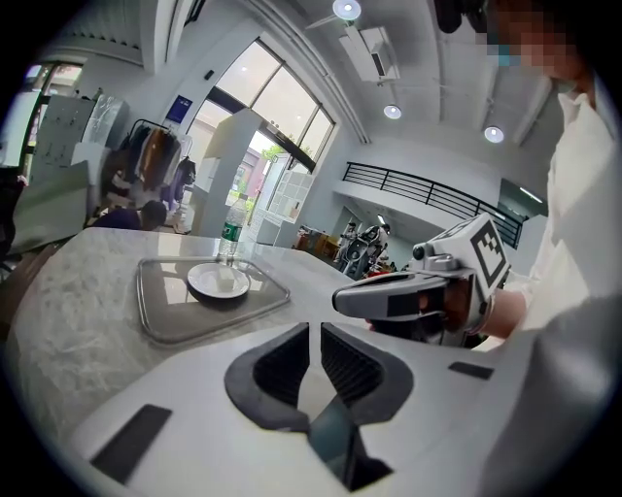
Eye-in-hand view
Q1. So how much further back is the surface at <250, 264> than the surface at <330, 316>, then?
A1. 0.09 meters

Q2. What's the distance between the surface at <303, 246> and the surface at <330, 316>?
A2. 3.52 meters

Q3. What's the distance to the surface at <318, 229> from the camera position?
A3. 5.05 meters

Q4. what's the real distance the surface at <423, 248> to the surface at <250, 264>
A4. 0.48 meters

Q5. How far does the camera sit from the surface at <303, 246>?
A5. 3.89 meters

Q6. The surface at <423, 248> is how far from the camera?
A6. 0.14 meters

